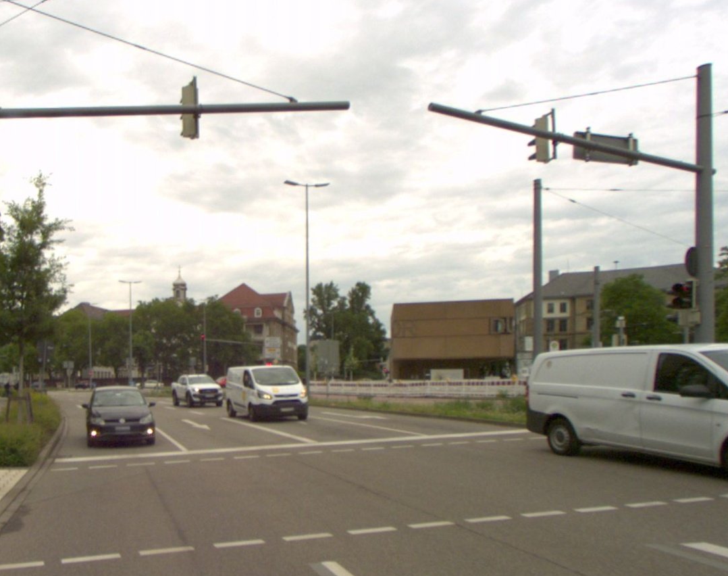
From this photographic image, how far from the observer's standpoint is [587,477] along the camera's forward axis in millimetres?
10661

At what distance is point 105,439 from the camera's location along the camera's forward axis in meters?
12.8

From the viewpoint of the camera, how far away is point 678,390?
33.8ft

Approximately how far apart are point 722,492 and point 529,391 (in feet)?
12.5

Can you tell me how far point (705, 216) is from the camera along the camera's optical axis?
14.8 m

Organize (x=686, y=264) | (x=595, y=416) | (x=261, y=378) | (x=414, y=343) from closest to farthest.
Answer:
(x=595, y=416)
(x=686, y=264)
(x=261, y=378)
(x=414, y=343)

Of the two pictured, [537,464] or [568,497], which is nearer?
[568,497]

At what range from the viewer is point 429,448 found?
555 inches

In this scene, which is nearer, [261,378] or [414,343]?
[261,378]

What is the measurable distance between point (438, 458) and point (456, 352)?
43.3m

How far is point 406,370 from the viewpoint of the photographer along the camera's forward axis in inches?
2320

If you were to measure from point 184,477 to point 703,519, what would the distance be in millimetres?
6763

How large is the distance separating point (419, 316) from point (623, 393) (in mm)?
44346

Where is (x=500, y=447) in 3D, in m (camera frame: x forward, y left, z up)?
(14.41, -2.73, -3.46)

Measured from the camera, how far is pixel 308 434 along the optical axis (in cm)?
1722

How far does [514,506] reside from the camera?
8.32 metres

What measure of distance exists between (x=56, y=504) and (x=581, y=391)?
8859 millimetres

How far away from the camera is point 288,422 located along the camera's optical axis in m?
21.3

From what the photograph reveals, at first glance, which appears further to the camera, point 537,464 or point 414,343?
point 414,343

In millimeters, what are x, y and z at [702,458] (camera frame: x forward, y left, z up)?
(9845, -4280, -2393)

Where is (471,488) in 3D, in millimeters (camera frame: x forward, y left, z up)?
(9544, -1468, -2925)

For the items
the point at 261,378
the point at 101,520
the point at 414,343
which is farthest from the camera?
the point at 414,343

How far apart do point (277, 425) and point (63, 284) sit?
8424 mm
